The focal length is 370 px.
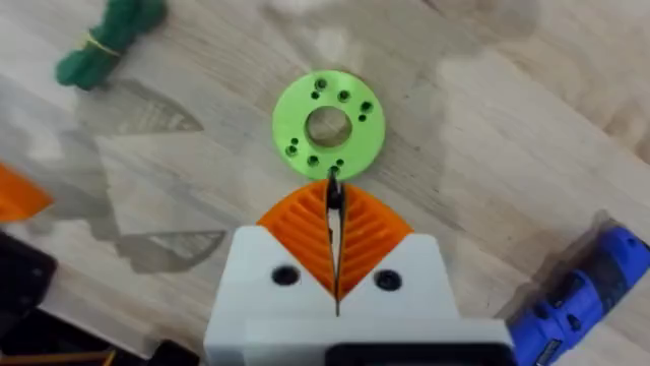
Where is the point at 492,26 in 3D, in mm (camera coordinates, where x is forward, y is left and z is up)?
(280, -123, 114)

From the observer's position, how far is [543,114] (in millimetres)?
305

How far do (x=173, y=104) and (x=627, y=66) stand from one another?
1.191 ft

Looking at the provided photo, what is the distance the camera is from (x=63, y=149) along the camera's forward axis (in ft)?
1.073

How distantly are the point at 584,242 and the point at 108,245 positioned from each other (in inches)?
17.95

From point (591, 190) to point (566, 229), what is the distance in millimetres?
41

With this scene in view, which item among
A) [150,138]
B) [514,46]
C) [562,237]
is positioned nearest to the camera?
[514,46]

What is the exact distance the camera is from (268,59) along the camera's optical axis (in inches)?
11.51

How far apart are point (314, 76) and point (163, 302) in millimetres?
283

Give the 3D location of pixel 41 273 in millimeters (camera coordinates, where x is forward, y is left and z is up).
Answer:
(361, 280, -94)

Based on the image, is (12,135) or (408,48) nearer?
(408,48)

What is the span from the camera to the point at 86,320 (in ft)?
1.308

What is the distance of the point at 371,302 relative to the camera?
0.407 ft

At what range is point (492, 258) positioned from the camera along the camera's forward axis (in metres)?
0.357

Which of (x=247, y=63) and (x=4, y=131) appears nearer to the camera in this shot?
(x=247, y=63)

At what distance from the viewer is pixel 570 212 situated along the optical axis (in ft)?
1.108

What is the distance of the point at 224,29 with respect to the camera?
0.285 metres

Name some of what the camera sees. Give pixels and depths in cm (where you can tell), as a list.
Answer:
- lime-green disc [327,124]: 30.9 cm
- small dark screw [333,191]
